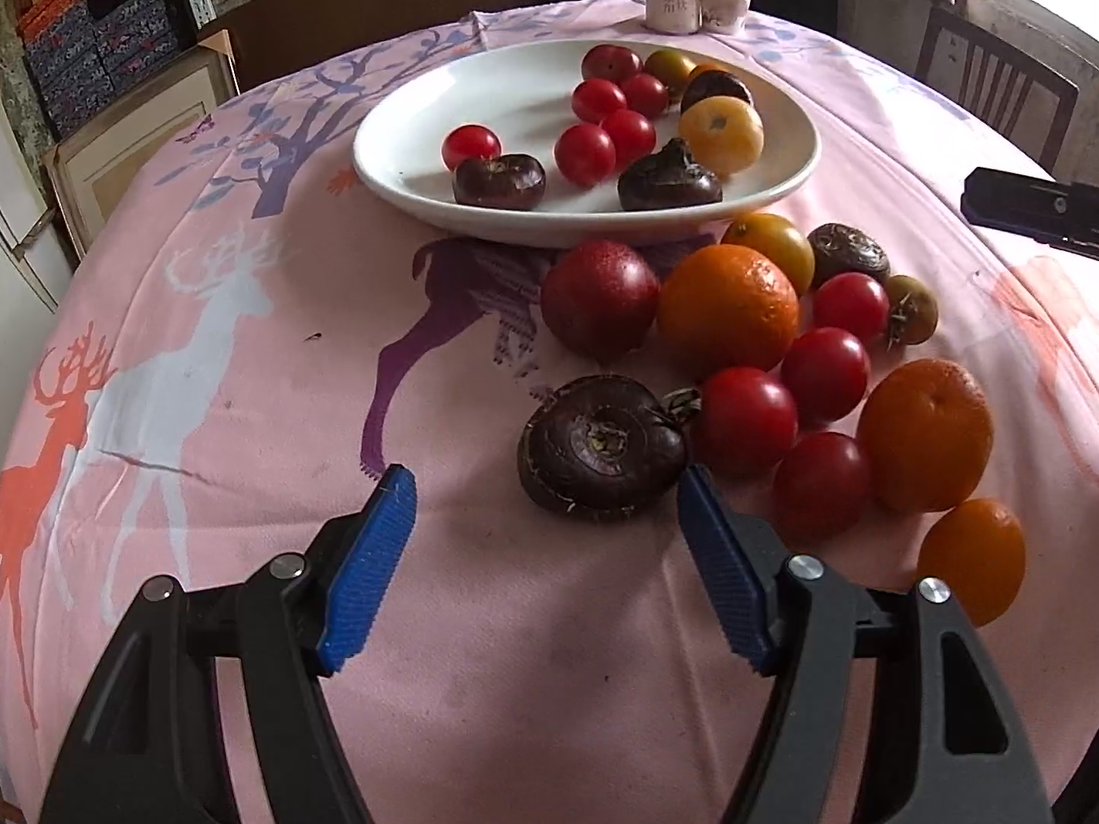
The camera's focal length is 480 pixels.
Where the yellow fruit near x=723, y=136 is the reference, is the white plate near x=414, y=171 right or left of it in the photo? left
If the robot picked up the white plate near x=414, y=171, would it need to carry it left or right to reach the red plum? right
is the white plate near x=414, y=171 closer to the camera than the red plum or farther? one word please farther
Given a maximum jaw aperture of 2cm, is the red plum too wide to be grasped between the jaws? yep
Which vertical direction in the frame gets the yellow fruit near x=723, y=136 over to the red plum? down
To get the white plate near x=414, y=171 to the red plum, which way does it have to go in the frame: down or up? down
